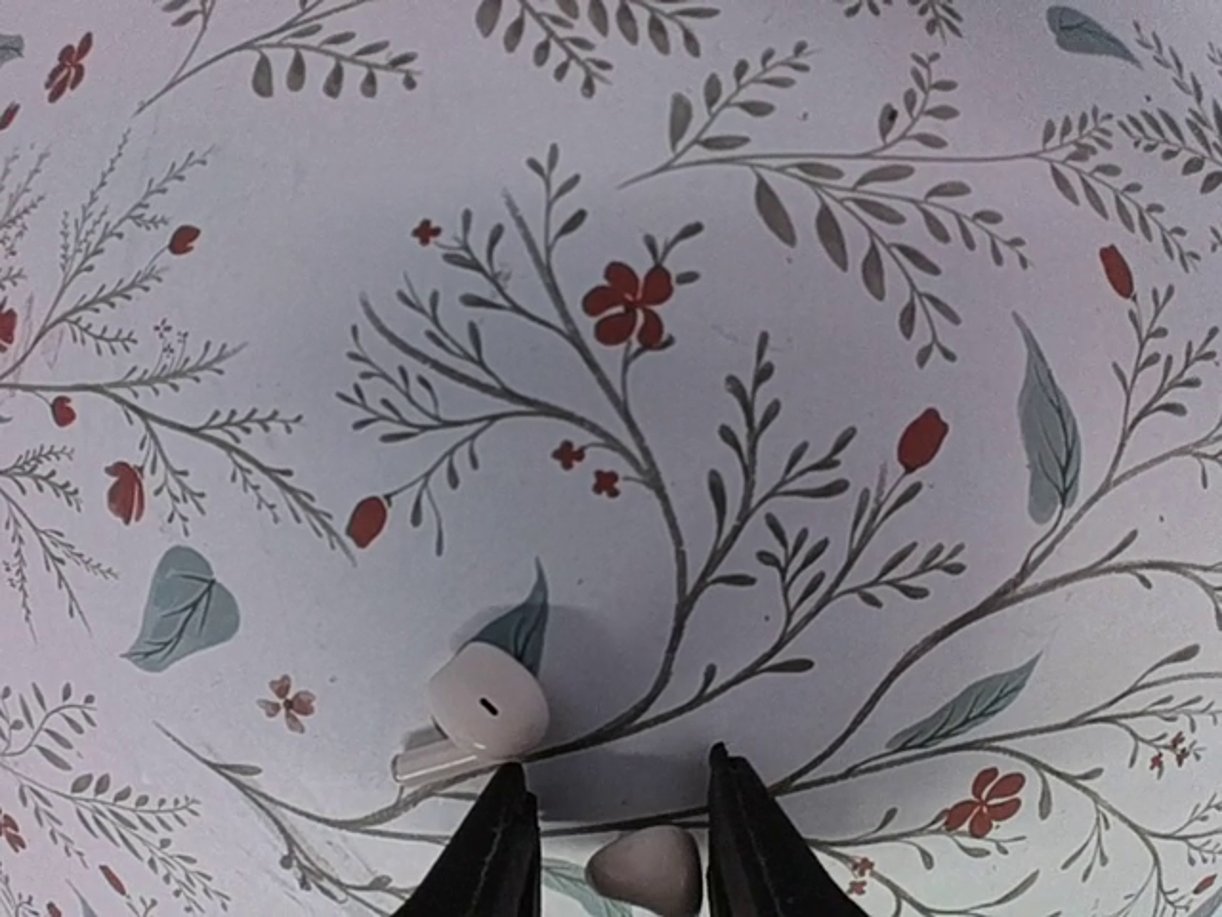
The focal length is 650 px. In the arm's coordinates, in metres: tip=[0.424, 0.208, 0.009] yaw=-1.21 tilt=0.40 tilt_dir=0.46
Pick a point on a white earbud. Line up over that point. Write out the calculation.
White earbud: pixel (485, 698)
Where the gripper would land: (622, 783)
Offset right in the picture ~ -0.020 m
Offset up in the picture ~ 0.016 m
Picture right, in the arm's axes = (cos(yaw), sin(yaw)) = (cos(-1.21), sin(-1.21)) = (0.353, -0.936)
Picture up, in the arm's axes = (-sin(yaw), cos(yaw)) = (0.936, 0.353)
Move = offset right * picture right + offset up * picture up = -0.020 * (0.353, -0.936) + 0.016 * (0.936, 0.353) = (0.008, 0.024) m
Target = tip + move = (0.424, 0.208) + (0.008, 0.024) = (0.432, 0.232) m
Length of the move = sqrt(0.008**2 + 0.024**2) = 0.025 m
Lined up already (within 0.02 m)? 0.025 >= 0.02, so no
